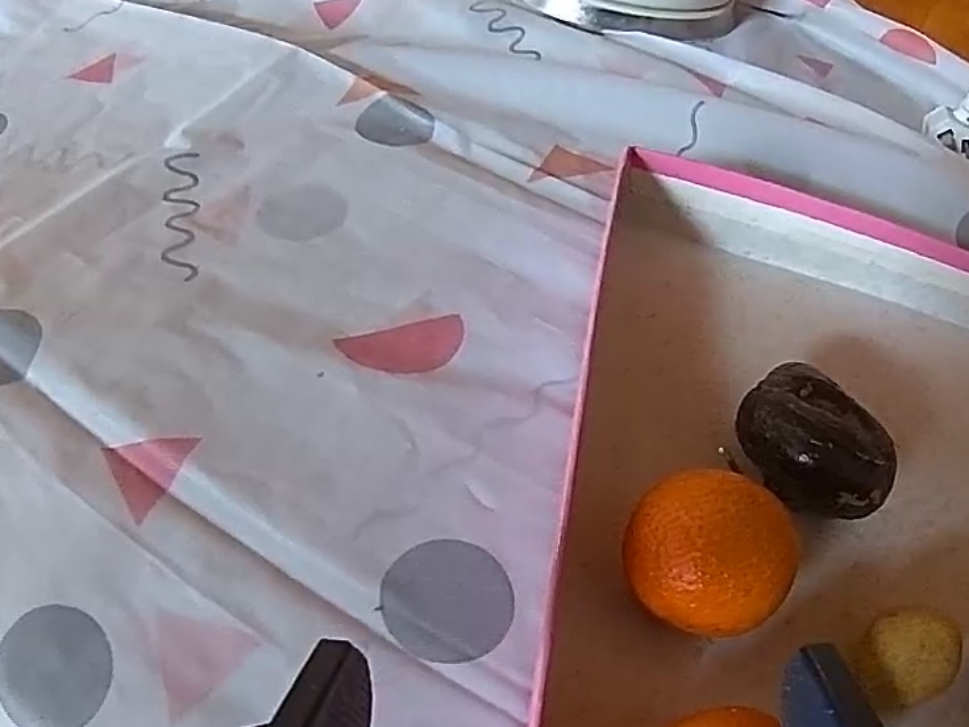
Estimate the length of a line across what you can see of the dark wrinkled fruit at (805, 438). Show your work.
Physical size ≈ 4.5 cm
Edge pixels: (753, 389), (879, 507)
Apparent size = √((879 - 753)² + (507 - 389)²) = 173 px
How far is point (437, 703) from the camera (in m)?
0.17
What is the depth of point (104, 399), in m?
0.19
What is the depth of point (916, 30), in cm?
43.8
